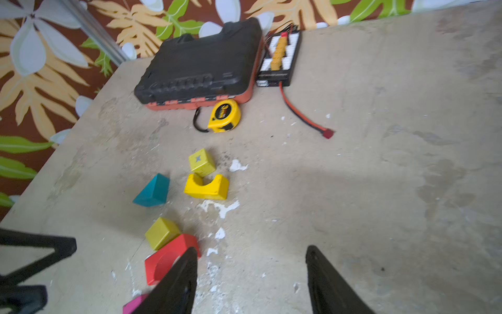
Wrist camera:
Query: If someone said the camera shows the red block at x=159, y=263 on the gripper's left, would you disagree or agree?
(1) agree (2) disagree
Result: (1)
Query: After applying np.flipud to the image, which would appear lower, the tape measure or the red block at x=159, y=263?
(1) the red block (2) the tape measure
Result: (2)
